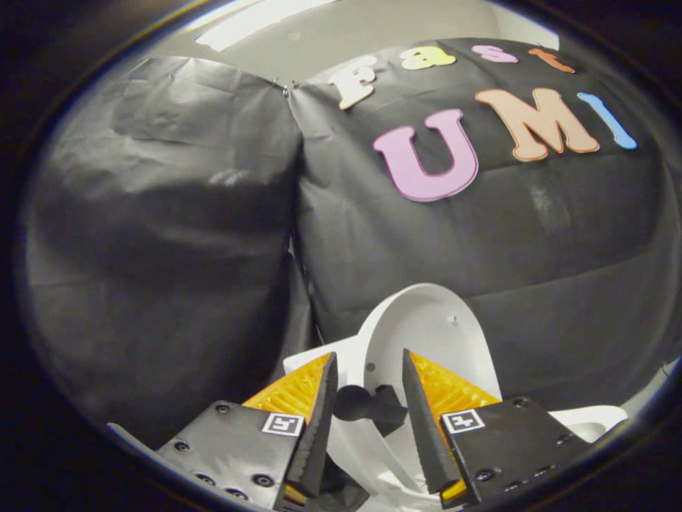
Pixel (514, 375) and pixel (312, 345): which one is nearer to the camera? Pixel (514, 375) is closer to the camera.
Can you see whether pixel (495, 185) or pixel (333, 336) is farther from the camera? Pixel (333, 336) is farther.
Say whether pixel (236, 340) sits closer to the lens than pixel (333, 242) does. yes
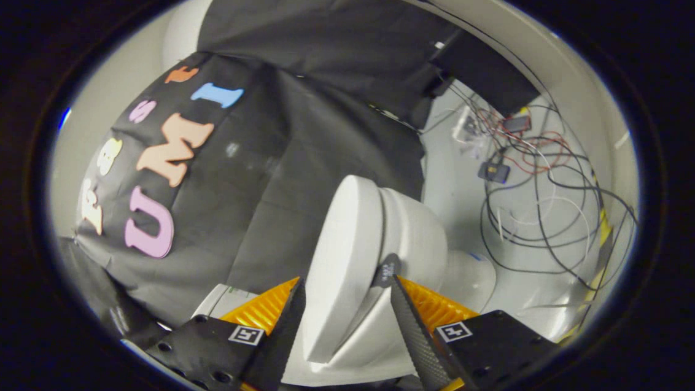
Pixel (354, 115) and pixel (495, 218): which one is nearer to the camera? Pixel (495, 218) is closer to the camera.
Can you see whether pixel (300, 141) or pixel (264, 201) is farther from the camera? Pixel (300, 141) is farther.
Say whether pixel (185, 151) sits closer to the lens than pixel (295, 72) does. yes
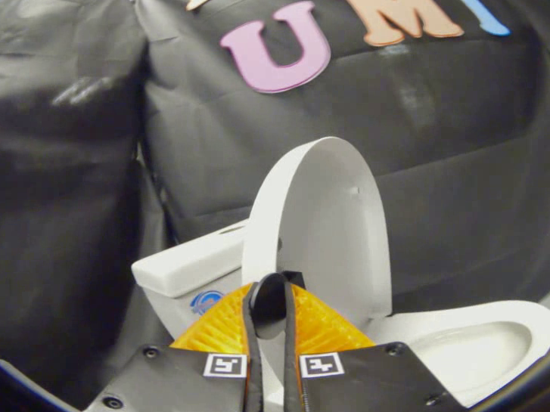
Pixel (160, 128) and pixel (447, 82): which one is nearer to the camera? Pixel (447, 82) is closer to the camera.
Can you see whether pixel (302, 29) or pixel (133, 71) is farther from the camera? Pixel (133, 71) is farther.
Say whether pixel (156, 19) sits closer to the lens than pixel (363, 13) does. no
